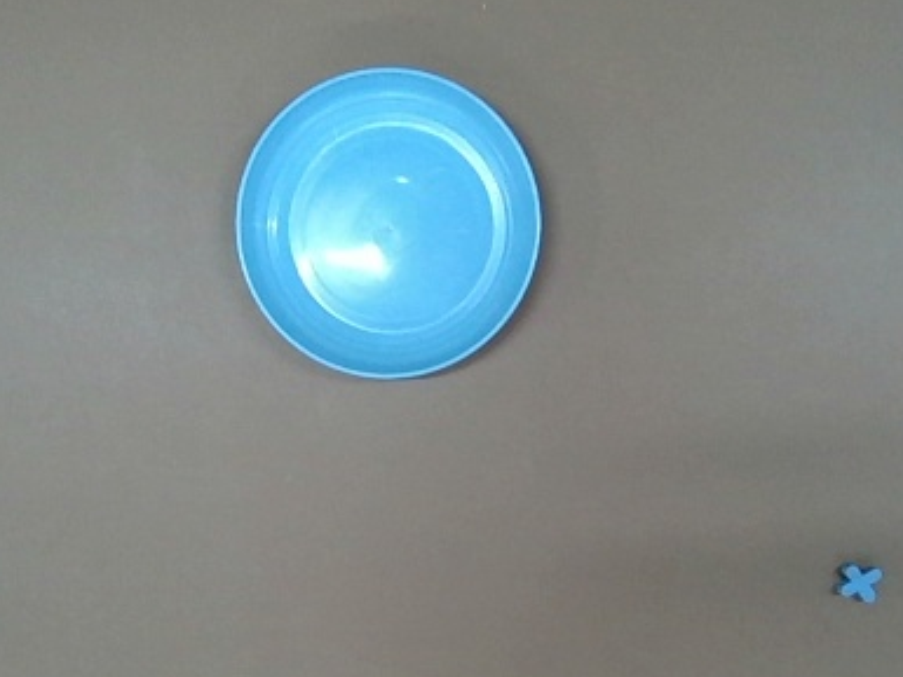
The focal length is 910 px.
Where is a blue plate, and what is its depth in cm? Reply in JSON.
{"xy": [388, 230], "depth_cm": 60.9}
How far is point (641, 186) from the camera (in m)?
0.605
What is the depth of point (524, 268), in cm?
59.3
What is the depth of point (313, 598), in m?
0.645
